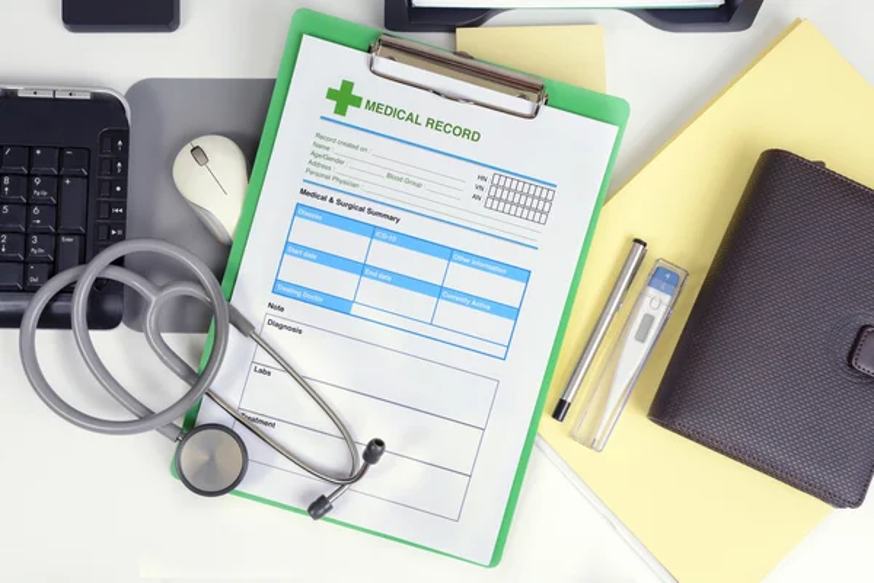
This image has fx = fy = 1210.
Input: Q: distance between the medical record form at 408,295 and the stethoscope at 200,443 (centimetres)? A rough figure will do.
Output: 16
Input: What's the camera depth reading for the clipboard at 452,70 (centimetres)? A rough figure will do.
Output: 78
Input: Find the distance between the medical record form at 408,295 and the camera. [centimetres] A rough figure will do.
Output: 78
